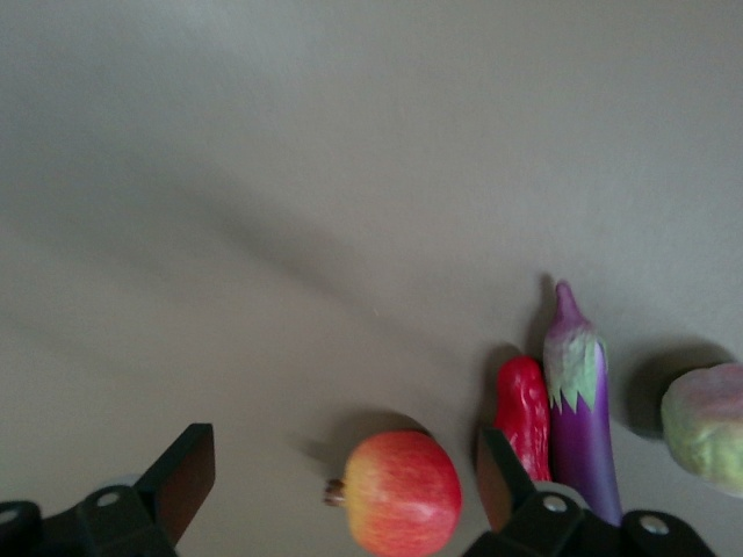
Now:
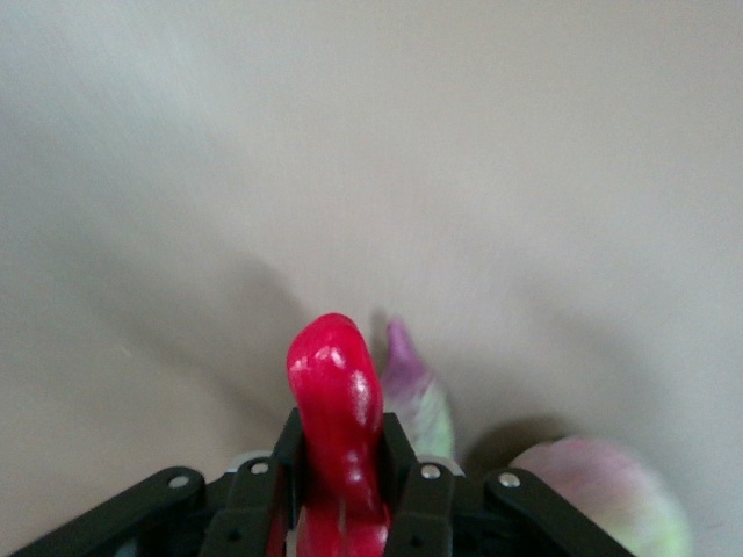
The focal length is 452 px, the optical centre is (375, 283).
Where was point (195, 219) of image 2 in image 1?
[422, 220]
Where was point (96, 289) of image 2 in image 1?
[359, 274]
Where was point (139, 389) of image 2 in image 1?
[390, 339]
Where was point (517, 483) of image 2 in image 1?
on the gripper
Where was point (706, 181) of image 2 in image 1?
out of view
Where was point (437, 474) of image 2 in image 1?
on the gripper
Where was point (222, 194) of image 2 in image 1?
[440, 200]
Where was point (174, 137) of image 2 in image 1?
[404, 162]
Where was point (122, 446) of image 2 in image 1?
[380, 377]
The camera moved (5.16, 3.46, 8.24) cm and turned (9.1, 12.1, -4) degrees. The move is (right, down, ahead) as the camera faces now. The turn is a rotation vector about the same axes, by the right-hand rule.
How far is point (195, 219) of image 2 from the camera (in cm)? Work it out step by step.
Same point in image 1: (422, 220)
Lens distortion: small
Without the rotation = (422, 220) rotated by (-9.1, -12.1, 4) degrees = (328, 292)
Disparity in x = 328 - 195 = 133 px
Pixels from centre = 328 - 375 = -47 px
Depth = (focal length * move right - pixels from centre * move ahead) / disparity = (452 * 5.16 - (-47) * 8.24) / 133 = (2332.32 - (-387.28)) / 133 = 2719.6 / 133 = 20.4 cm
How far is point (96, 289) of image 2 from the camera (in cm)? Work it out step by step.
Same point in image 1: (359, 274)
Lens distortion: small
Without the rotation = (359, 274) rotated by (-9.1, -12.1, 4) degrees = (259, 343)
Disparity in x = 259 - 96 = 163 px
Pixels from centre = 259 - 375 = -116 px
Depth = (focal length * move right - pixels from centre * move ahead) / disparity = (452 * 5.16 - (-116) * 8.24) / 163 = (2332.32 - (-955.84)) / 163 = 3288.16 / 163 = 20.2 cm
